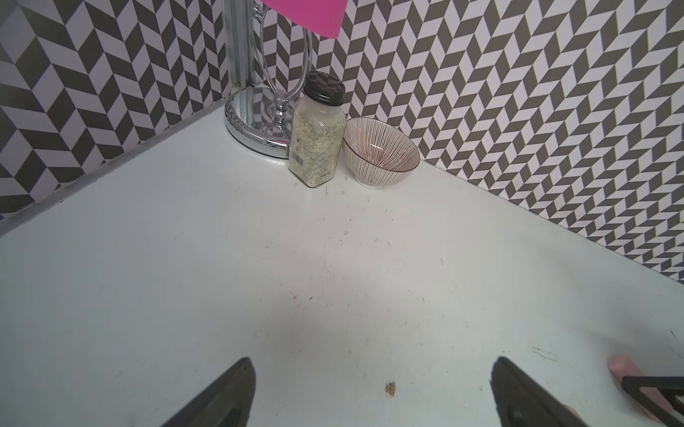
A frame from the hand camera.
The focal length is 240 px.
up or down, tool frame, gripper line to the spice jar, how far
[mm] Up by 75 millimeters
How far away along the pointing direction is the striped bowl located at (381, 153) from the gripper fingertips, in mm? Approx. 330 millimeters
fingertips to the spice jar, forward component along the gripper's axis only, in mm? Approx. 221 millimeters
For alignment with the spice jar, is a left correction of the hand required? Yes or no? Yes
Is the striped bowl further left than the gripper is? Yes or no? No
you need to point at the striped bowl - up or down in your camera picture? Up
